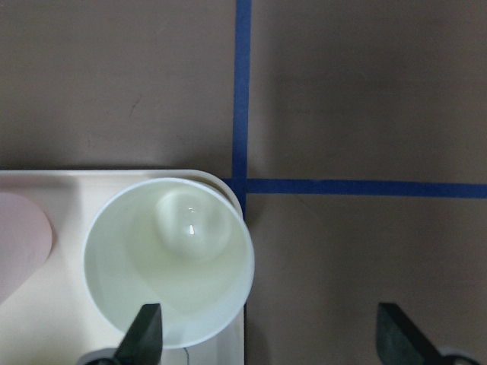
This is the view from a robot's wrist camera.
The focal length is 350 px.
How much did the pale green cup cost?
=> The photo doesn't show what the cup cost, so I can't tell.
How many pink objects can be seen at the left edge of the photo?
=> There is one pink object at the left edge.
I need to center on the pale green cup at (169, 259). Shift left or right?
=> left
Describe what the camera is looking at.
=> The camera looks down at a dark brownish-grey surface with blue lines crossing it. On the left, a pale green cup and a pink object sit on a white tray or board. Two dark gripper tips show at the bottom of the view.
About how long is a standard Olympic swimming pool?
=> 50 metres
